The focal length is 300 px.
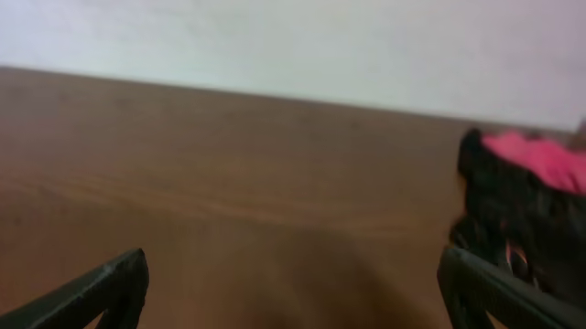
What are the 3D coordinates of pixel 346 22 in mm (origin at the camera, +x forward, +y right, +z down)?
(519, 99, -248)

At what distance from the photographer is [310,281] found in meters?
0.269

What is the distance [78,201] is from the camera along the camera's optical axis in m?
0.320

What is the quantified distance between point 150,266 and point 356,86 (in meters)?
0.473

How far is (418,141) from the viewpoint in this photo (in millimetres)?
501

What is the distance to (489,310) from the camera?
72 mm

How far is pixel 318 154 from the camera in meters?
0.438

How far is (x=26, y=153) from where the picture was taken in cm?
37.8

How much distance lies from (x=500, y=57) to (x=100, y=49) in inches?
29.80

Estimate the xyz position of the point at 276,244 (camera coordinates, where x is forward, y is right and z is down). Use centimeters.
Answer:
(30.0, -1.4, 8.2)

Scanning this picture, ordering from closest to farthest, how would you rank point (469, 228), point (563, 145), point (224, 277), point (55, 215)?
point (224, 277)
point (55, 215)
point (469, 228)
point (563, 145)

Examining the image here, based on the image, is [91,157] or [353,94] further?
[353,94]

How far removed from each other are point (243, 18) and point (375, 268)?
1.536ft

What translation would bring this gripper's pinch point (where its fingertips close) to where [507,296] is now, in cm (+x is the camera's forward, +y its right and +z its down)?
(-2.8, 4.9, -0.5)

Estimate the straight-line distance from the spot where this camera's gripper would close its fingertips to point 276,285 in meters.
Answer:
0.184

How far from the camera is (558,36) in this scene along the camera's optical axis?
0.500 meters

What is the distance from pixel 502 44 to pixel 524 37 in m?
0.033

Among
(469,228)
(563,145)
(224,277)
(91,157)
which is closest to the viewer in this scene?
(224,277)

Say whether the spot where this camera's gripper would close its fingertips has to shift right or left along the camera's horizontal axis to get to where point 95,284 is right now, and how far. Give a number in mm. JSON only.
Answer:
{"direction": "left", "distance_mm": 47}

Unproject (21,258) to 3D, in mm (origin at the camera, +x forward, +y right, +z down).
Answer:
(260, -238, 84)

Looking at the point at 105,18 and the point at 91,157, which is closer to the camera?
the point at 91,157

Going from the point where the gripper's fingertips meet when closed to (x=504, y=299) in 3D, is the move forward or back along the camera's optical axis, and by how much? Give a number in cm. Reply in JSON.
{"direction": "back", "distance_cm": 2.7}

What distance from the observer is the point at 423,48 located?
53.1 cm

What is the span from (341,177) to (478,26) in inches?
14.67

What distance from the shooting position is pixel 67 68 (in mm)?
612

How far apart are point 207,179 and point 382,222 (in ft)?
0.709

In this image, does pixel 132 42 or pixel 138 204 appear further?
pixel 132 42
